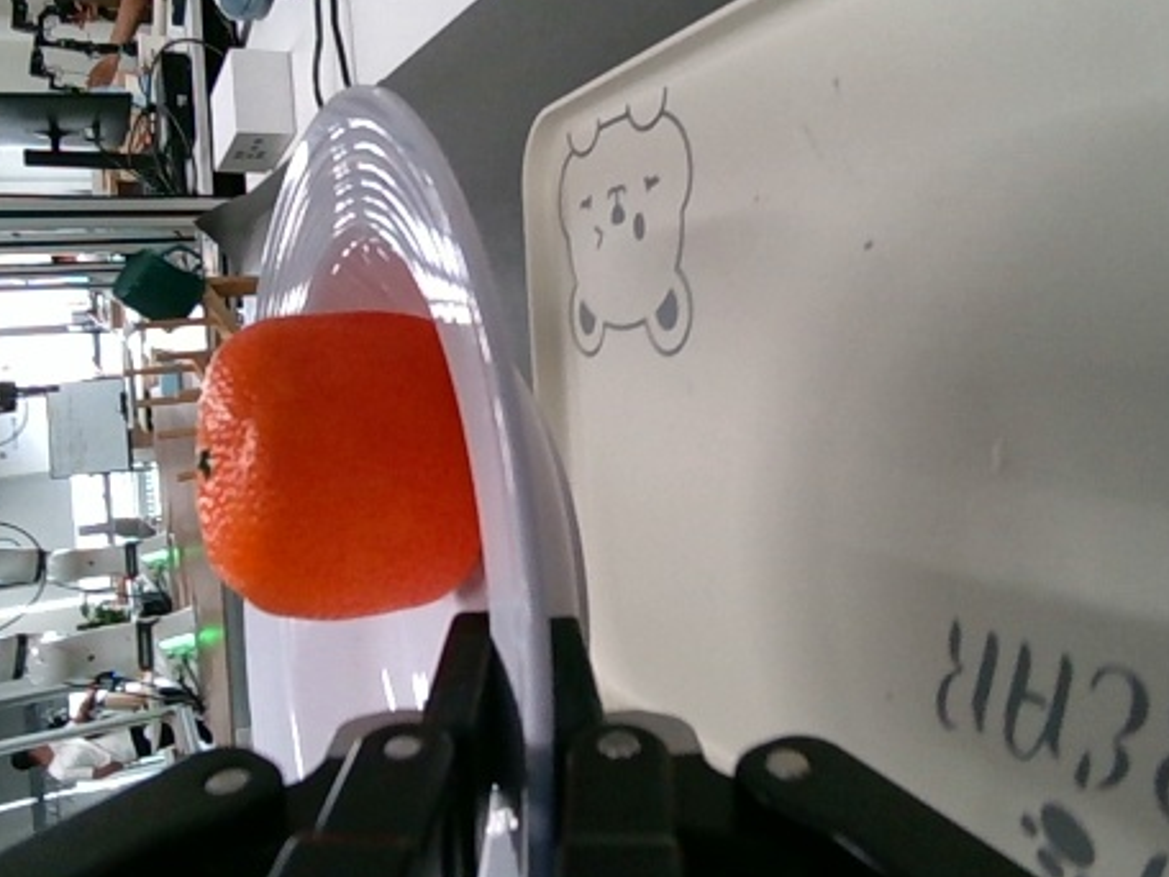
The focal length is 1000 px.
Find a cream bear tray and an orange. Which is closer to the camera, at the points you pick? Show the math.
Cream bear tray: at (957, 275), depth ≈ 25.1 cm
Orange: at (337, 493), depth ≈ 19.5 cm
Depths: 19.5 < 25.1
Closer: orange
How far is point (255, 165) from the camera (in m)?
1.184
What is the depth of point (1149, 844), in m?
0.211
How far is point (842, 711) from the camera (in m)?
0.298
